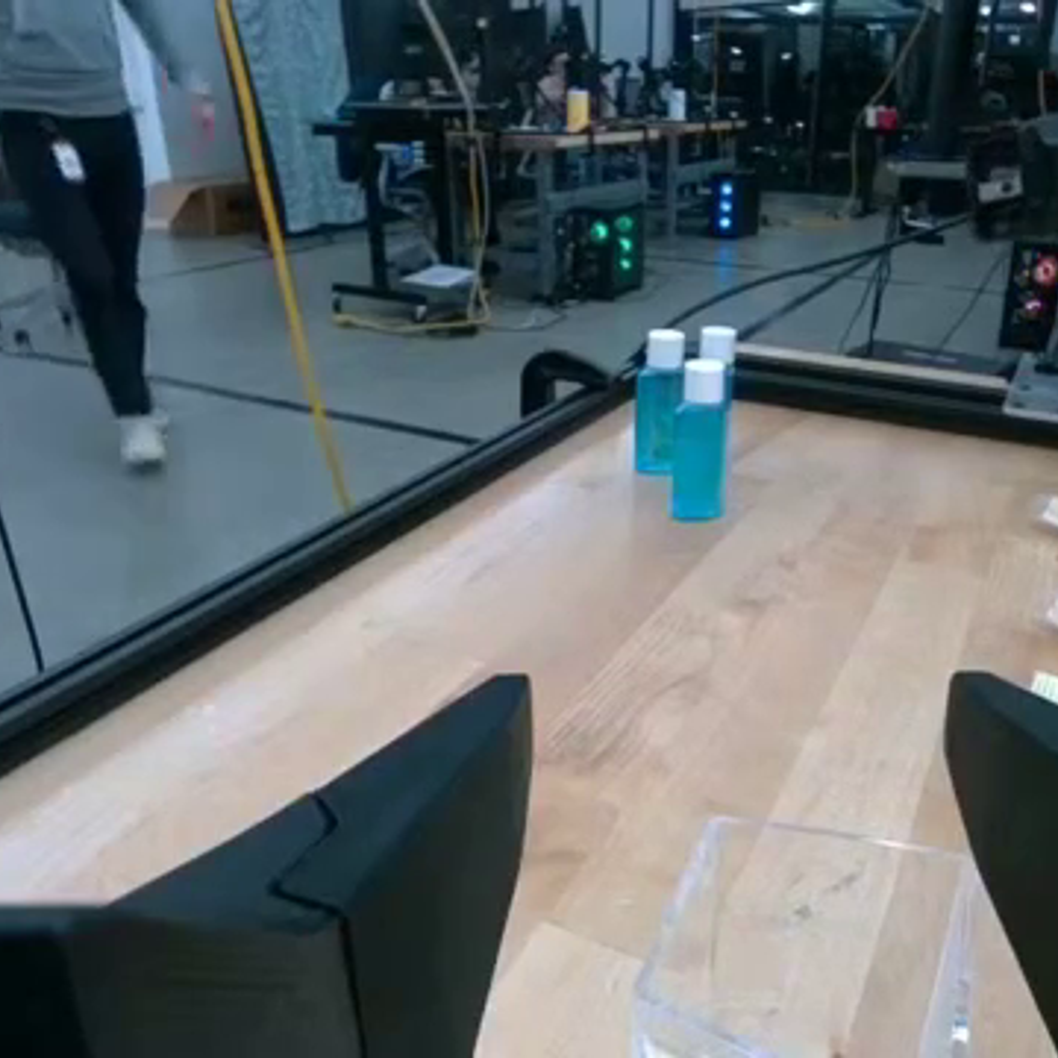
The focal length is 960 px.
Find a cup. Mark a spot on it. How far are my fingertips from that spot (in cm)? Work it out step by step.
Where the fingertips would meet: at (733, 705), depth ≈ 11.0 cm
Cup: at (800, 941), depth ≈ 28.3 cm
Ahead = object depth - fingertip depth = 28.3 - 11.0 = 17.3 cm
Right of the fingertips ≈ 3.6 cm
Down from the fingertips ≈ 10.1 cm
Distance = sqrt(ahead^2 + right^2 + down^2) = sqrt(17.3^2 + 3.6^2 + 10.1^2) = 20.4 cm
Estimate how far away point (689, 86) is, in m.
5.19
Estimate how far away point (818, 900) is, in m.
0.30
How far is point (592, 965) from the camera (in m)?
0.27
